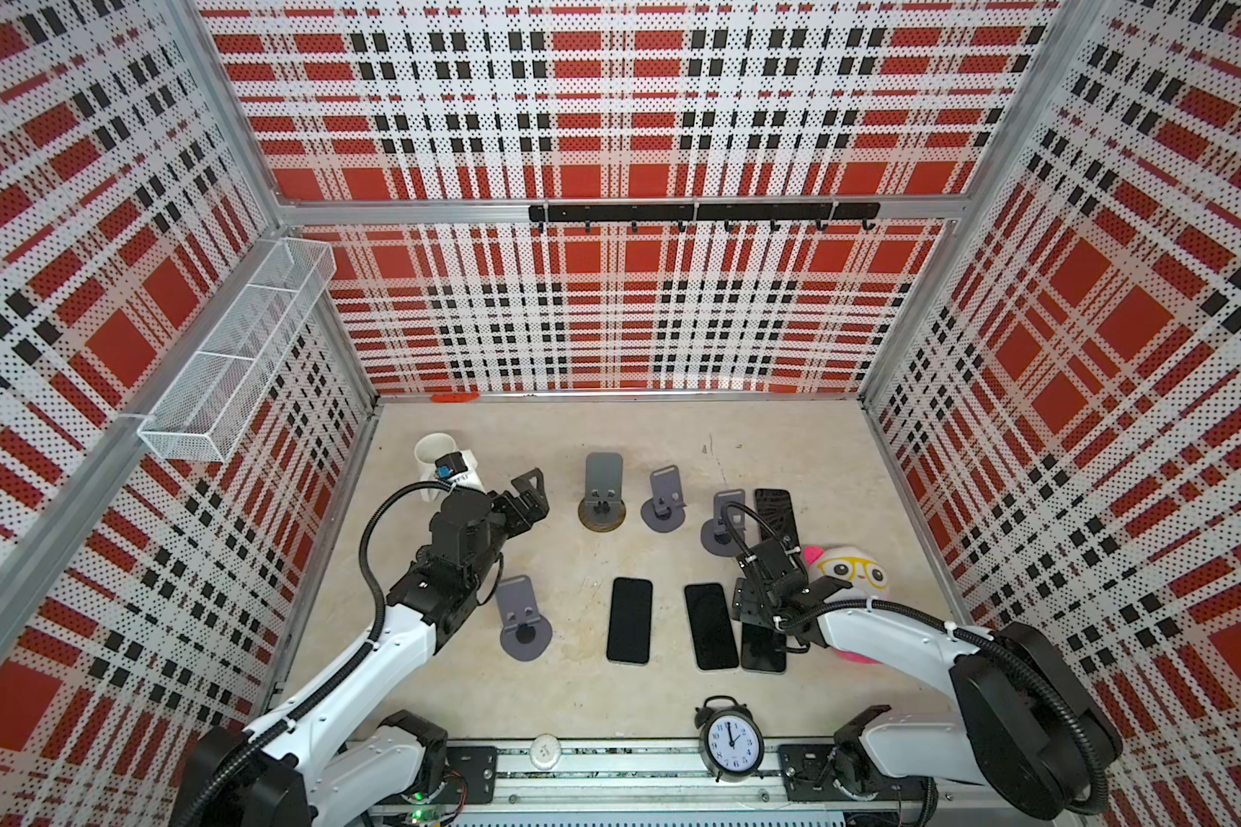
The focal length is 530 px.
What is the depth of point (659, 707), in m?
0.81
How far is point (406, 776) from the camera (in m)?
0.62
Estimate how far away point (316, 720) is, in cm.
44.5
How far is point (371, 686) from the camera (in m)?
0.49
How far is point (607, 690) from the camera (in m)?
0.83
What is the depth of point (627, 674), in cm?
84.4
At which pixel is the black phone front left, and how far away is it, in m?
(628, 635), 0.876 m
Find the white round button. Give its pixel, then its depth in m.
(544, 750), 0.762 m
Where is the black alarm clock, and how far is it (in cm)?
(733, 745), 75.0 cm
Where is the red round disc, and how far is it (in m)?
(447, 398), 1.273 m
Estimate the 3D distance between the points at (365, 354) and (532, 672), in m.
0.77
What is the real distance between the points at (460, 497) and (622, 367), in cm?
70.6
